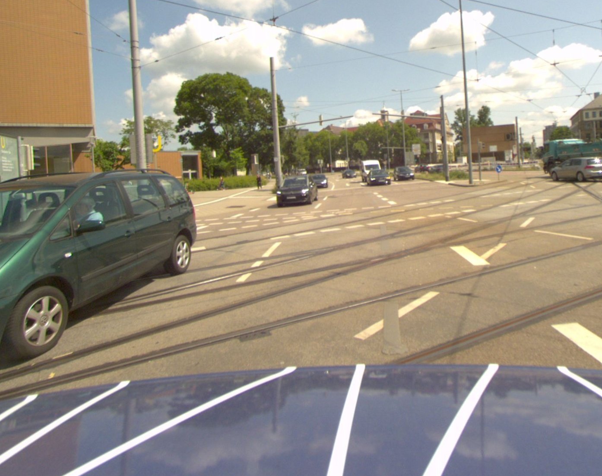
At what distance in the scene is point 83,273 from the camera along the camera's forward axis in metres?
4.81

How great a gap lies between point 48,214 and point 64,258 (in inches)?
64.1

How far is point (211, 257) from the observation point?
350 inches

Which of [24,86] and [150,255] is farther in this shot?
[24,86]

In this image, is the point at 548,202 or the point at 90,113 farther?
the point at 90,113

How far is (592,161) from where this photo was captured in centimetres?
2276

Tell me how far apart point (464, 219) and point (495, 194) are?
395 inches

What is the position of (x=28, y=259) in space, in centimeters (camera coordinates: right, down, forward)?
(-250, 15, 424)

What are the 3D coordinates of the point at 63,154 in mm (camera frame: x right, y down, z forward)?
(-25559, -9518, 46854)

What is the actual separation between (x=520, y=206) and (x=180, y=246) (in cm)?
1252

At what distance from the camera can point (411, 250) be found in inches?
314

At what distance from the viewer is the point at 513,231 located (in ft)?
29.9

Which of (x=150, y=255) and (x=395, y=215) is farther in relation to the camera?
(x=395, y=215)

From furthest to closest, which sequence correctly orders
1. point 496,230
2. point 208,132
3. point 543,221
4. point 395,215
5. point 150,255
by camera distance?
1. point 208,132
2. point 395,215
3. point 543,221
4. point 496,230
5. point 150,255

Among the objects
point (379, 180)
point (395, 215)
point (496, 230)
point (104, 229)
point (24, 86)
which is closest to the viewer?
point (104, 229)

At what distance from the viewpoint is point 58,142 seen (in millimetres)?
43366

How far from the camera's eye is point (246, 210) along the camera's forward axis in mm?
22251

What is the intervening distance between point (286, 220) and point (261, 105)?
206 ft

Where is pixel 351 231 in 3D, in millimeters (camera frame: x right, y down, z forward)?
(1449, -202, 10772)

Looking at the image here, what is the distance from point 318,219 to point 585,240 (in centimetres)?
834

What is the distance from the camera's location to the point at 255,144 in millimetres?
67428

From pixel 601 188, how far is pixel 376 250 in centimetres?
1864

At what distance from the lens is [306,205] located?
22084 millimetres
